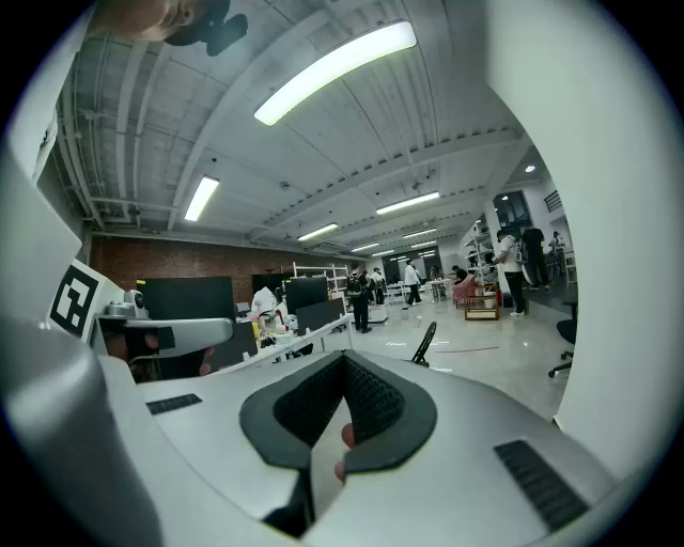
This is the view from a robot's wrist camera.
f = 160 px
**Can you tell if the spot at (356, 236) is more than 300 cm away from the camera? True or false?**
True.

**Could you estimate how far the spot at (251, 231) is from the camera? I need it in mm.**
3875 mm.

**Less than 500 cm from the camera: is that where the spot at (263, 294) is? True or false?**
True.

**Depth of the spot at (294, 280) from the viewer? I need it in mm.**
1536 mm.

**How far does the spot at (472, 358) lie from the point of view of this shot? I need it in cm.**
154.8 cm.

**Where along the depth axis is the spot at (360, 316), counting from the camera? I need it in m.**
3.614 m.

